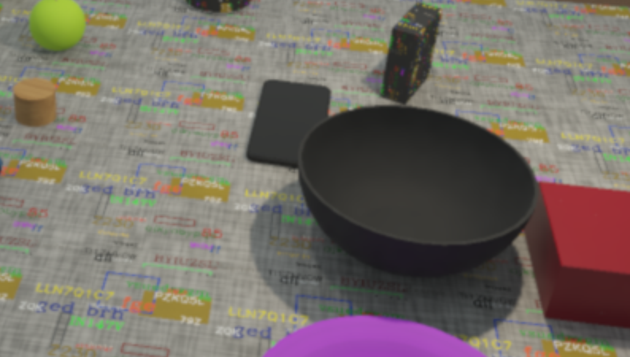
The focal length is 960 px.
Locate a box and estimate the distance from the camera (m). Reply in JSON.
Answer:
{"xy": [410, 53], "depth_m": 1.005}

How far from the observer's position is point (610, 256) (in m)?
0.783

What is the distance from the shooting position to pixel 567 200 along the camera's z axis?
83.6 cm

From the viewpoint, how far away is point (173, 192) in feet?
2.862

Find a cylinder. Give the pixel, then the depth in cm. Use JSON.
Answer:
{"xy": [35, 102], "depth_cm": 91.4}

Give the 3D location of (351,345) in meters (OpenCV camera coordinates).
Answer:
(0.026, 0.123, 0.731)

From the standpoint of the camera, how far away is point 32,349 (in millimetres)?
700

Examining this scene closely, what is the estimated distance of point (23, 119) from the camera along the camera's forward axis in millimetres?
927

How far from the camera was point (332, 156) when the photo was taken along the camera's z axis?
0.876 metres

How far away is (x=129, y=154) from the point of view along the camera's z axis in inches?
35.89

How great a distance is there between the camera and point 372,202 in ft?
2.907
